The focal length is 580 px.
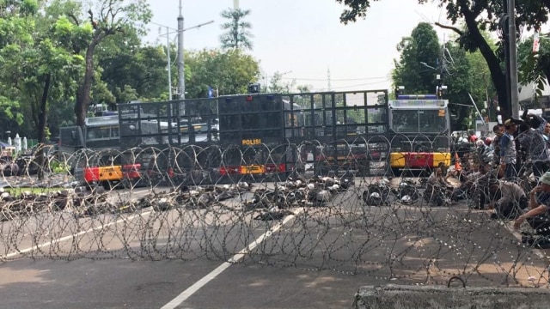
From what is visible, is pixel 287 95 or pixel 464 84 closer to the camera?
pixel 287 95

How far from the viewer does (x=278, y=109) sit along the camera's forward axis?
1591 centimetres

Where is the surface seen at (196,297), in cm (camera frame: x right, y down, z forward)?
(-83, 152, 614)

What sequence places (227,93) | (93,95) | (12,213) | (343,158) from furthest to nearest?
(227,93), (93,95), (343,158), (12,213)

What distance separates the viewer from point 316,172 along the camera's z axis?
1105 centimetres

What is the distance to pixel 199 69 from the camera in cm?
5466

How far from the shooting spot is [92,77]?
1219 inches

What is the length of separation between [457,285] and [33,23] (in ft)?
79.1

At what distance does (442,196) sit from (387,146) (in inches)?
200

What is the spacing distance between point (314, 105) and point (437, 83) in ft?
96.3

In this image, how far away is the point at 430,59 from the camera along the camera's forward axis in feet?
152

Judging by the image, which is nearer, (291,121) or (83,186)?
(83,186)

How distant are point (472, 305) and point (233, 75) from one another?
172ft

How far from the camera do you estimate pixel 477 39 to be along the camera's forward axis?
590 inches

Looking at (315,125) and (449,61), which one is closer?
(315,125)

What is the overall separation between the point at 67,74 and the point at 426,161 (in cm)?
1850

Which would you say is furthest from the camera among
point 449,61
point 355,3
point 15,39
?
point 449,61

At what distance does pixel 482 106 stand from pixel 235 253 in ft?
162

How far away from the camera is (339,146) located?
1370cm

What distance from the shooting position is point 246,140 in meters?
15.9

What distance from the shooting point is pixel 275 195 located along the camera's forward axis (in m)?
8.22

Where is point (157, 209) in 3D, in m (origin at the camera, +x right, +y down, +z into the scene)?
(-1.57, 0.74, 7.75)

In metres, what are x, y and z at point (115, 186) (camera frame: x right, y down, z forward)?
(-2.32, 0.47, 8.43)
